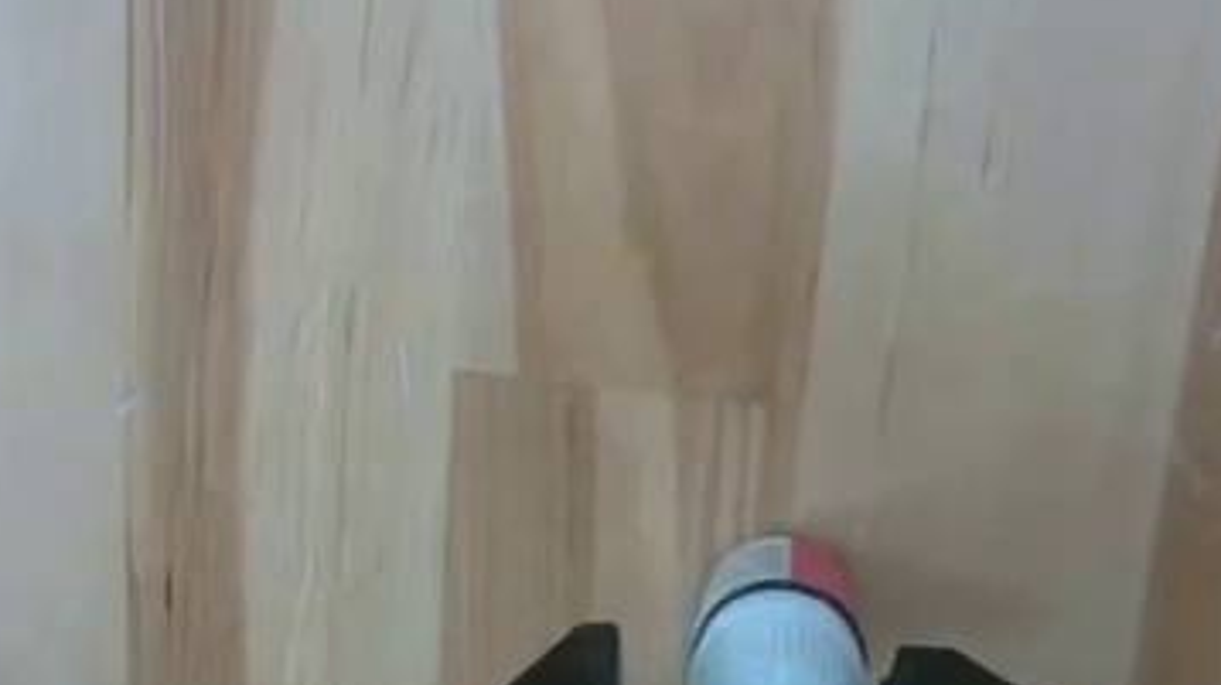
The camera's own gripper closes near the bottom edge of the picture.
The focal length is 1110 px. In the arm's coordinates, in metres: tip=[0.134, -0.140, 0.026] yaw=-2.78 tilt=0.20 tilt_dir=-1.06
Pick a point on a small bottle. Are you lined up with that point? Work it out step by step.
Small bottle: pixel (779, 652)
Going straight down, the gripper lands at: (765, 681)
Gap right in the picture ≈ 0.001 m
Gap up in the picture ≈ 0.003 m
Picture right, in the arm's axes = (cos(yaw), sin(yaw)) = (cos(-2.78), sin(-2.78)) = (-0.935, -0.354)
Picture up, in the arm's axes = (-sin(yaw), cos(yaw)) = (0.354, -0.935)
Move = gap right * picture right + gap up * picture up = 0.001 * (-0.935, -0.354) + 0.003 * (0.354, -0.935) = (0.000, -0.003) m
Target = tip + move = (0.134, -0.140) + (0.000, -0.003) = (0.134, -0.143) m
Length of the move = sqrt(0.000^2 + (-0.003)^2) = 0.003 m
Lined up (within 0.02 m)? 0.003 < 0.02, so yes
